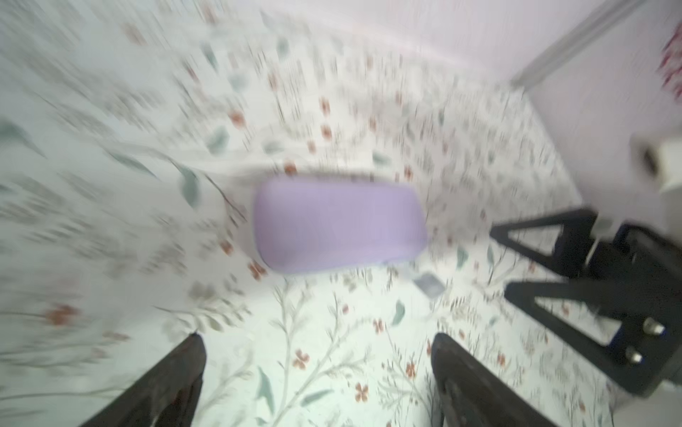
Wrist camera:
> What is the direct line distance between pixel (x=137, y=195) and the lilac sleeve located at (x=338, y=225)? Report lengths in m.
0.160 metres
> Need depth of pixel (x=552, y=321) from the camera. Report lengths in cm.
15.0 centimetres
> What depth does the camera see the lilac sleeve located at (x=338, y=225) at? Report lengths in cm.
19.8 centimetres
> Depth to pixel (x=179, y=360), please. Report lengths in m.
0.079 metres
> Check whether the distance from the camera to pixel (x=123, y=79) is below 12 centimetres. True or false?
False
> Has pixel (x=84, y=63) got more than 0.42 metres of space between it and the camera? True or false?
False
